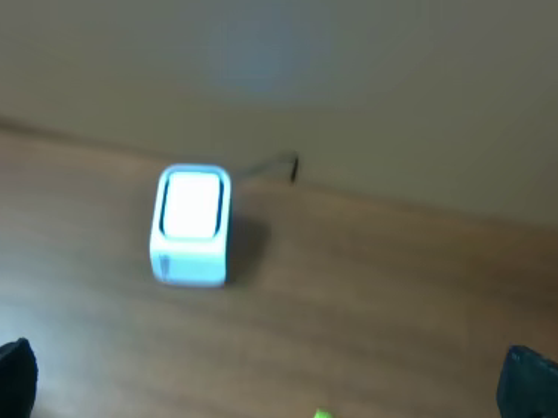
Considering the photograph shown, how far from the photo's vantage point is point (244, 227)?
2.121 feet

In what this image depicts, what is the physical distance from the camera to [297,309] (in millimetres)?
570

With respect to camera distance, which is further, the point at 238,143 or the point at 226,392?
the point at 238,143

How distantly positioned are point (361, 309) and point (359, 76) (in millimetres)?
269

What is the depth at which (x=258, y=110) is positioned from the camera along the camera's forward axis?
613 millimetres

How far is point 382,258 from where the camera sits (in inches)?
24.31

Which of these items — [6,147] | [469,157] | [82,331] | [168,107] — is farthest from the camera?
[6,147]

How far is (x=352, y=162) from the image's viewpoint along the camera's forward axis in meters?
0.646

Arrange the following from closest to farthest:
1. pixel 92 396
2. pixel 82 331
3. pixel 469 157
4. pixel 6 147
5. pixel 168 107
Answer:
pixel 92 396, pixel 82 331, pixel 469 157, pixel 168 107, pixel 6 147

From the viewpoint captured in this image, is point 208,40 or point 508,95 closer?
point 508,95

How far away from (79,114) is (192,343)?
38.6cm

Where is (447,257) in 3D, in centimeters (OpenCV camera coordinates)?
(21.5, 6.1, 62.1)

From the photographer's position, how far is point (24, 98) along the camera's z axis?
0.698 meters

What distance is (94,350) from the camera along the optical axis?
532 mm

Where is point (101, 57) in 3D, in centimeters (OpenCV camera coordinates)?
(-22.7, -19.4, 60.2)

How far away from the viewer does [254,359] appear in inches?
20.87

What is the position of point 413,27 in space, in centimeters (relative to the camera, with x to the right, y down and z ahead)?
(13.4, -18.2, 47.7)

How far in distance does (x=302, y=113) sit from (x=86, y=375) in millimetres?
388

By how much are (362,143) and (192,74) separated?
0.231 m

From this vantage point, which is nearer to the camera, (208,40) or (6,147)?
(208,40)

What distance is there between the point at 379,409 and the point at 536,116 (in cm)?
35.5

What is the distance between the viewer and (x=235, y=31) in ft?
1.735

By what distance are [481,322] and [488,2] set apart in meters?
0.348
